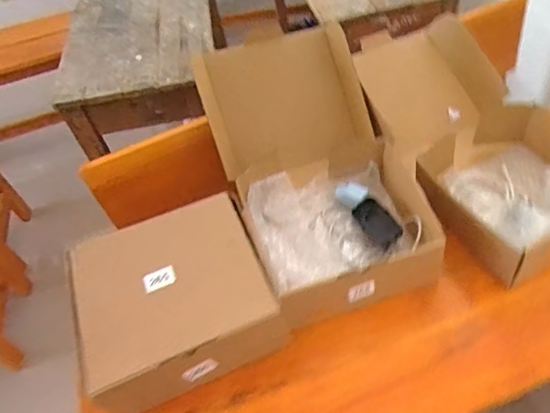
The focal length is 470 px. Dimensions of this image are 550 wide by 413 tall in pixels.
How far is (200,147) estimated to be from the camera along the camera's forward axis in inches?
40.59

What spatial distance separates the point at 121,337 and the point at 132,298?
5.8cm

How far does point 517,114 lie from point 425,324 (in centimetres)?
46.3

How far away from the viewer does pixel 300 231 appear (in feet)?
2.740

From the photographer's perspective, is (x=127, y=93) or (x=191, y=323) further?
(x=127, y=93)

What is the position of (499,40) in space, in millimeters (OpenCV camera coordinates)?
(595, -437, 1197)

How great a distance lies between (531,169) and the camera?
0.826 metres

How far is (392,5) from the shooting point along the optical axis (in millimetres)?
1453

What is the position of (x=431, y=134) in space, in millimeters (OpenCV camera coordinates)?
(318, -144, 920)

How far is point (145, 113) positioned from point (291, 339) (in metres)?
0.921

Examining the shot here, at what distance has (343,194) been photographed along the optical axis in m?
0.846

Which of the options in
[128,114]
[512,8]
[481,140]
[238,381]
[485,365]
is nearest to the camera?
[485,365]

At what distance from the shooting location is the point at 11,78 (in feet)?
7.675

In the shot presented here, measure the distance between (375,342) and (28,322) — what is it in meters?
1.308

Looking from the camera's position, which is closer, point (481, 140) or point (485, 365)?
point (485, 365)

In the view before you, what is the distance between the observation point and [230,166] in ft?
3.008

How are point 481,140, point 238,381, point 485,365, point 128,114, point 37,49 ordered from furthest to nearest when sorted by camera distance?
point 37,49
point 128,114
point 481,140
point 238,381
point 485,365

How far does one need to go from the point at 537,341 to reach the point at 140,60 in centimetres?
129.0

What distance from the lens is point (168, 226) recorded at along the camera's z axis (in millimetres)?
766

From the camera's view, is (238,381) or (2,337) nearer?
(238,381)

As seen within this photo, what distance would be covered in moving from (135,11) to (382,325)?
138.9 centimetres

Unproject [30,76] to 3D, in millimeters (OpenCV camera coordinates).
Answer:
(-1044, -553, 2316)

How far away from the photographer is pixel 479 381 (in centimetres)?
59.7
